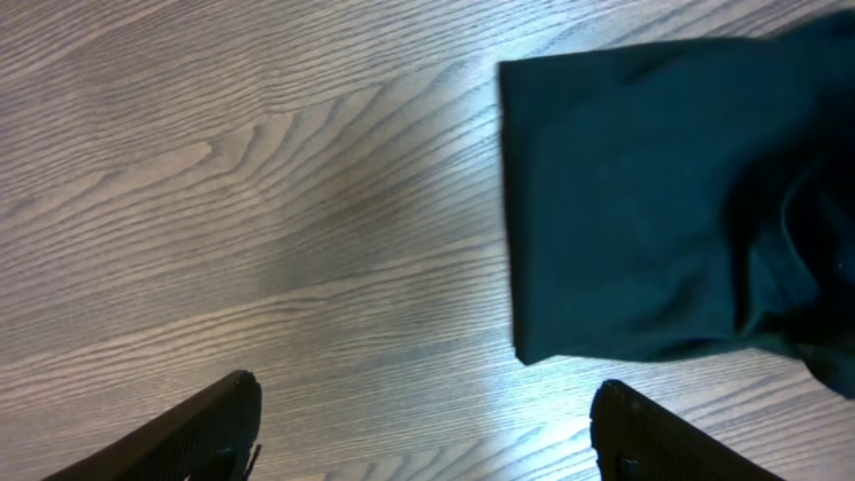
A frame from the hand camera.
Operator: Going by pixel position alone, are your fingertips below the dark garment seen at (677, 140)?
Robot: yes
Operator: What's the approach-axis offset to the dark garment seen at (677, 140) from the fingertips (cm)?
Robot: 21.9 cm
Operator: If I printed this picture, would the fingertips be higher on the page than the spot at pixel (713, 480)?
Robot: yes
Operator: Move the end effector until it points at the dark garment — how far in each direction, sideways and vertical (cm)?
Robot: 16.7 cm to the right, then 0.6 cm up
